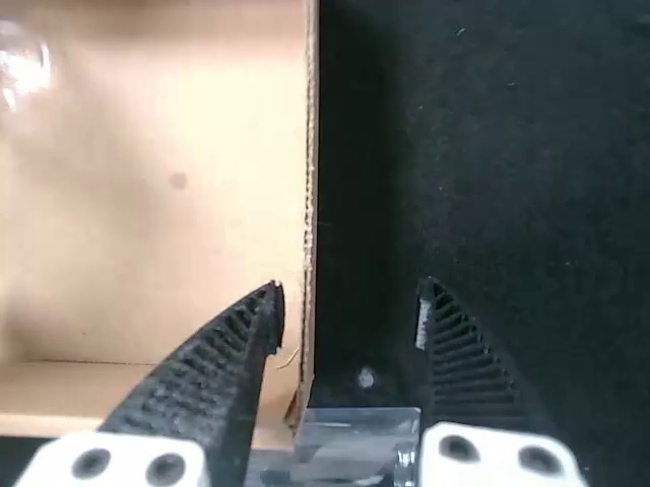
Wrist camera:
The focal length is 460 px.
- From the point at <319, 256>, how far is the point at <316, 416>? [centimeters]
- My estimate is 5.6cm.
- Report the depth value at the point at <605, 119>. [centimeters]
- The camera is 16.2cm from the point at <605, 119>.
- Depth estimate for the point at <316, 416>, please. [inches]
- I'd estimate 6.4in.
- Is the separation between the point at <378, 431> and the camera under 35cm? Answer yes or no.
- yes
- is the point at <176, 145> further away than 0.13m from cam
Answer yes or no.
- yes
